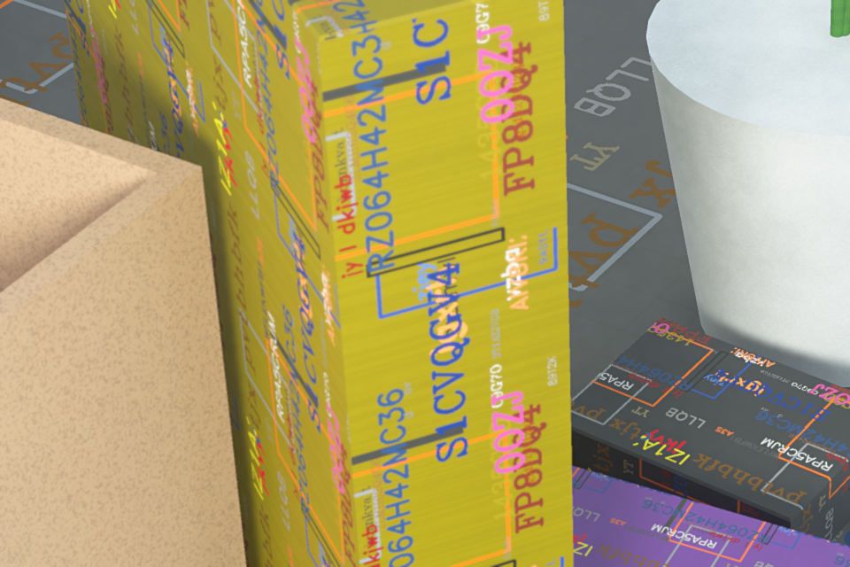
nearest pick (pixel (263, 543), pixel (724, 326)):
Pixel (263, 543).
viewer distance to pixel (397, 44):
53 cm.
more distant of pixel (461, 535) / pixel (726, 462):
Pixel (726, 462).
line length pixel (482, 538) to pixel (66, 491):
10 cm.
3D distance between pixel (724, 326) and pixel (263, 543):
25 cm.
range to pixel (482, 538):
61 cm.
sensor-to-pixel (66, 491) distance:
60 cm.
